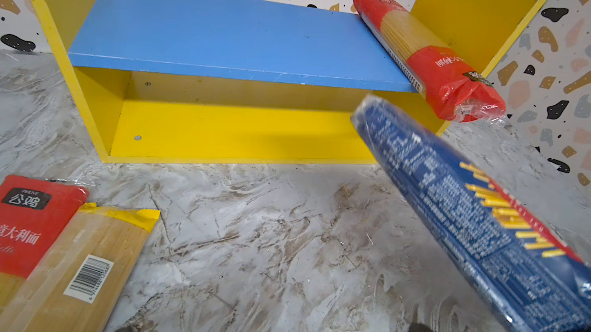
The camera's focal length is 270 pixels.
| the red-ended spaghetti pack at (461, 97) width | 6.8 cm |
